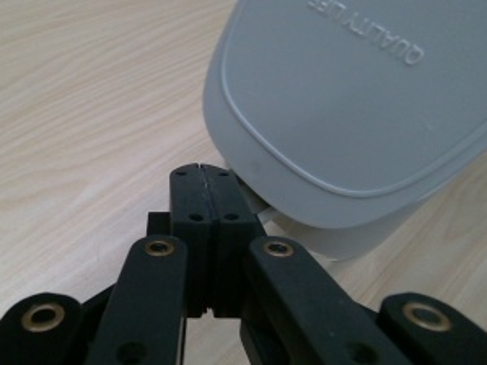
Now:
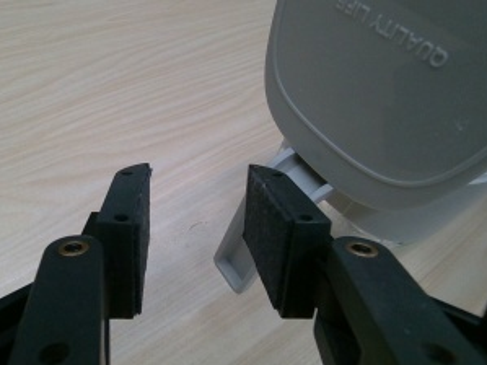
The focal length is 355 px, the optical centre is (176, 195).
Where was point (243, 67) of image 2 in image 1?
[198, 59]
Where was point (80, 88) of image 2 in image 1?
[25, 99]
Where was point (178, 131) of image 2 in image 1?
[130, 137]
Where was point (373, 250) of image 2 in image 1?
on the gripper
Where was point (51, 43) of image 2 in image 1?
out of view
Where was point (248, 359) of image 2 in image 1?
out of view
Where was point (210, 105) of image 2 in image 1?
[164, 104]
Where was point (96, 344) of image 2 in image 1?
on the gripper
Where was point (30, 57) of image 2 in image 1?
out of view
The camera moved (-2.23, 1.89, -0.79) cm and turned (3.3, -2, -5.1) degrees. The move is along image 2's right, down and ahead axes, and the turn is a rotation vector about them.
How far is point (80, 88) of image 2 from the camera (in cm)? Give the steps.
In image 1: (25, 99)
Lens distortion: small
Corrected for the turn = (25, 99) rotated by (-3.3, 2, 5.1) degrees = (49, 110)
Disparity in x = 49 - 80 = -31 px
Pixels from centre = 49 - 176 = -127 px
Depth = (focal length × move right - pixels from centre × move ahead) / disparity = (355 × (-2.23) - (-127) × (-0.79)) / (-31) = (-791.65 - 100.33) / (-31) = -891.98 / (-31) = 28.8 cm
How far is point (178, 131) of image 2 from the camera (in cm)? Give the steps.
In image 1: (130, 137)
Lens distortion: small
Corrected for the turn = (130, 137) rotated by (-3.3, 2, 5.1) degrees = (147, 155)
Disparity in x = 147 - 178 = -31 px
Pixels from centre = 147 - 176 = -29 px
Depth = (focal length × move right - pixels from centre × move ahead) / disparity = (355 × (-2.23) - (-29) × (-0.79)) / (-31) = (-791.65 - 22.91) / (-31) = -814.56 / (-31) = 26.3 cm
